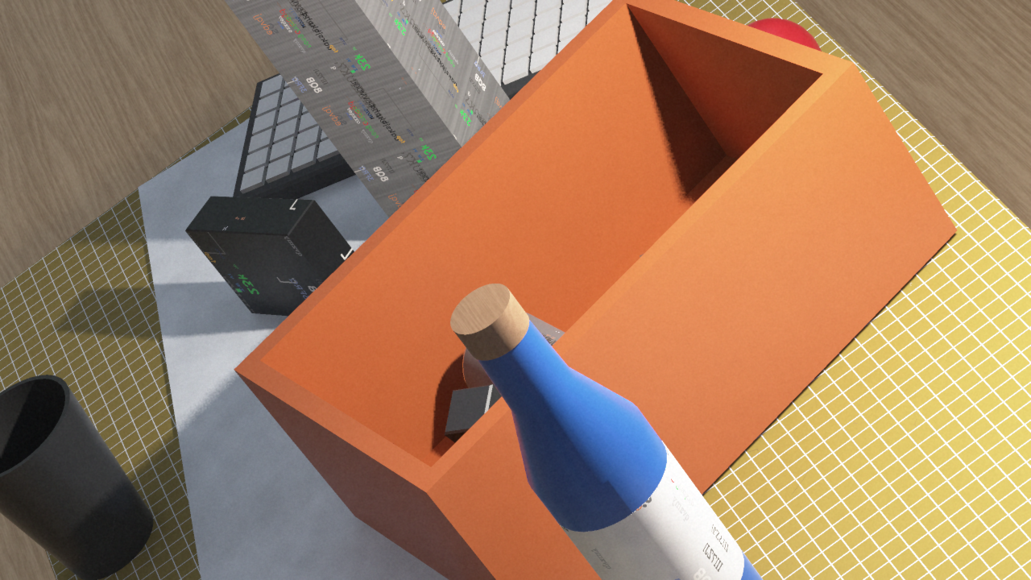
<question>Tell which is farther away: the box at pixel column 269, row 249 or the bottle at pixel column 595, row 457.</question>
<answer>The box sits farther back.</answer>
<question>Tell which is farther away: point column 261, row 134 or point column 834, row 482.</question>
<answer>Point column 261, row 134 sits farther back.</answer>
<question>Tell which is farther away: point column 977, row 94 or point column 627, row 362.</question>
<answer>Point column 977, row 94 sits farther back.</answer>
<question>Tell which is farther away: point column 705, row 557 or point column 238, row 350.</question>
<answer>Point column 238, row 350 sits farther back.</answer>
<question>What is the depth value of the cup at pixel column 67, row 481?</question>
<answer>It's about 1.79 metres away.</answer>
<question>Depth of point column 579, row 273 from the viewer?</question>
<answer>Point column 579, row 273 sits about 1.77 metres away.</answer>
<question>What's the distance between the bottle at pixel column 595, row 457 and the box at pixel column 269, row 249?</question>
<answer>~0.48 metres</answer>
